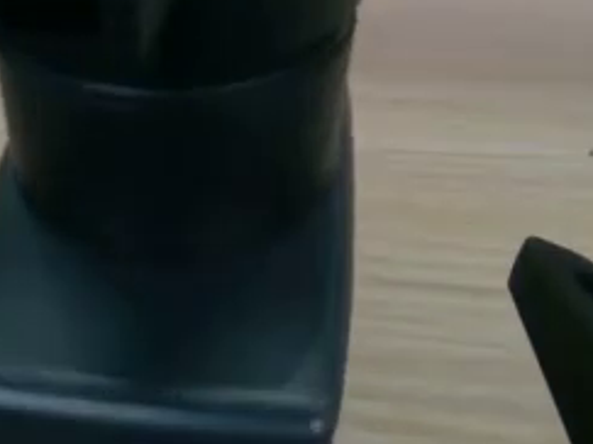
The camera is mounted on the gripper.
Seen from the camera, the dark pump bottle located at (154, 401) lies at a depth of seven centimetres.
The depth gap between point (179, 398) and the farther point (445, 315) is fifteen centimetres.
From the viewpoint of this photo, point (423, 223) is twenty-five centimetres away.
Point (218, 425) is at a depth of seven centimetres.
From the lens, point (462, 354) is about twenty-one centimetres away.
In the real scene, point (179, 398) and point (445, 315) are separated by sixteen centimetres, point to point.
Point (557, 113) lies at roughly thirty centimetres from the camera.
